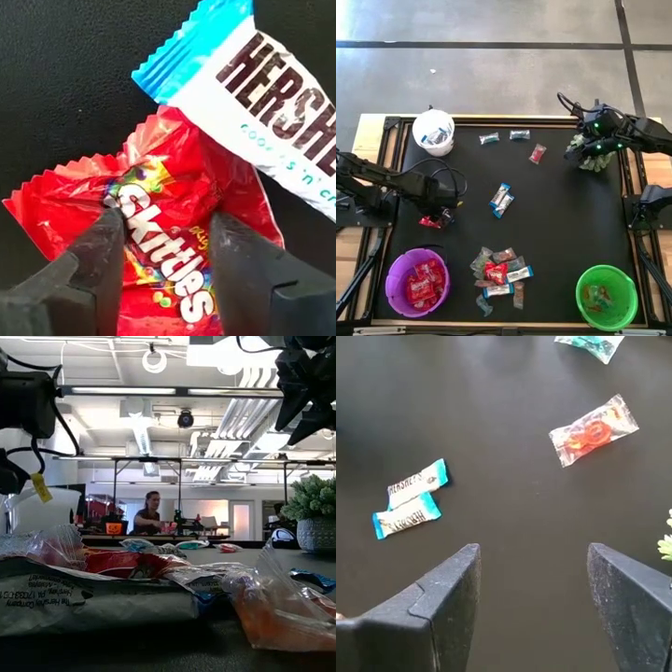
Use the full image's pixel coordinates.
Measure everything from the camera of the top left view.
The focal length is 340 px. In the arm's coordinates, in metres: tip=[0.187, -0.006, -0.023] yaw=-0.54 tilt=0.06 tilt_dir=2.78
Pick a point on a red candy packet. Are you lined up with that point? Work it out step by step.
Red candy packet: at (153, 228)
Spot straight below the gripper: (165, 227)
Offset right in the picture ~ -0.003 m
Offset up in the picture ~ 0.002 m
Picture right, in the arm's axes = (cos(yaw), sin(yaw)) = (cos(-0.54), sin(-0.54)) = (0.858, -0.514)
Picture up, in the arm's axes = (-sin(yaw), cos(yaw)) = (0.514, 0.858)
Move = offset right * picture right + offset up * picture up = -0.003 * (0.858, -0.514) + 0.002 * (0.514, 0.858) = (-0.002, 0.003) m
Target = tip + move = (0.187, -0.006) + (-0.002, 0.003) = (0.185, -0.003) m
Distance to move = sqrt((-0.002)**2 + 0.003**2) = 0.004 m
Lined up (within 0.02 m)? 0.004 < 0.02, so yes
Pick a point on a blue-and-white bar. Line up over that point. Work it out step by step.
Blue-and-white bar: at (320, 146)
Spot straight below the gripper: (165, 227)
Offset right in the picture ~ 0.041 m
Offset up in the picture ~ 0.031 m
Picture right, in the arm's axes = (cos(yaw), sin(yaw)) = (cos(-0.54), sin(-0.54)) = (0.858, -0.514)
Picture up, in the arm's axes = (-sin(yaw), cos(yaw)) = (0.514, 0.858)
Move = offset right * picture right + offset up * picture up = 0.041 * (0.858, -0.514) + 0.031 * (0.514, 0.858) = (0.051, 0.006) m
Target = tip + move = (0.187, -0.006) + (0.051, 0.006) = (0.238, 0.000) m
Distance to move = sqrt(0.051**2 + 0.006**2) = 0.051 m
Already lined up (within 0.02 m)? 0.051 >= 0.02, so no
